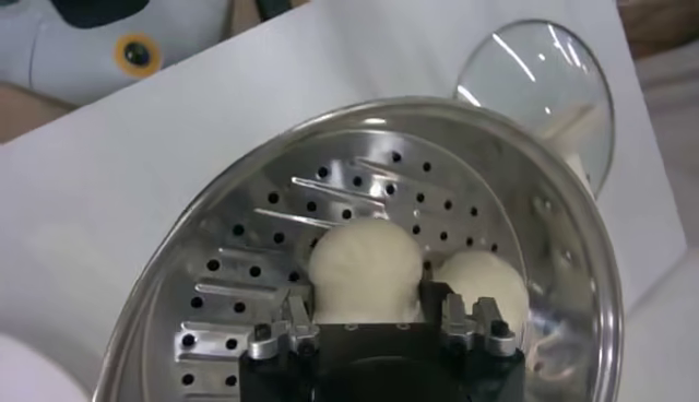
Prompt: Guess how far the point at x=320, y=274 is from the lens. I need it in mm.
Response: About 238mm

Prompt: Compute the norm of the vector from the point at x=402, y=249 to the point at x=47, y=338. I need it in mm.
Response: About 314mm

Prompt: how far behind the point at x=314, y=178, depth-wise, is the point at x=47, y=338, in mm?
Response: About 76mm

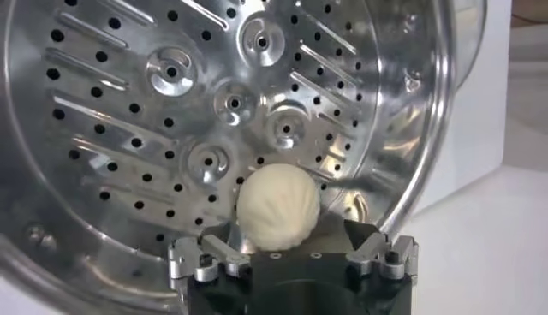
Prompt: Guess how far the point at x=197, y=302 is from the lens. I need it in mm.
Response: About 132mm

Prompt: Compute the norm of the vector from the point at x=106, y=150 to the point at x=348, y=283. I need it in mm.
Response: About 179mm

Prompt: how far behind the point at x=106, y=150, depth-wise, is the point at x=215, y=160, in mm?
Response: About 33mm

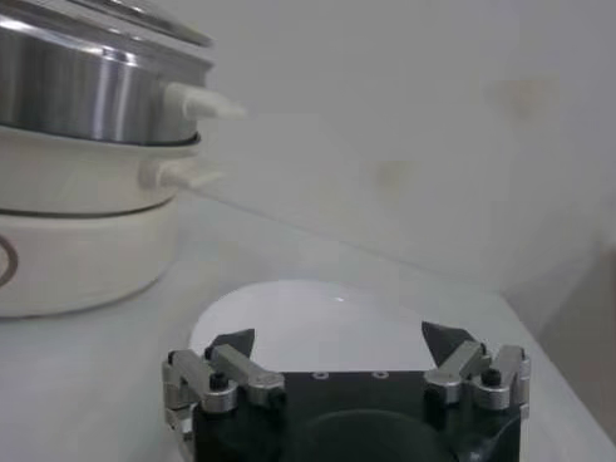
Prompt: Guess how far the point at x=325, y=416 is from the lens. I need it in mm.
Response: About 137mm

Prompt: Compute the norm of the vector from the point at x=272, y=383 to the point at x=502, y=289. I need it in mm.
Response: About 677mm

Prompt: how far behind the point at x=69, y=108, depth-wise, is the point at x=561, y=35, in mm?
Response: About 342mm

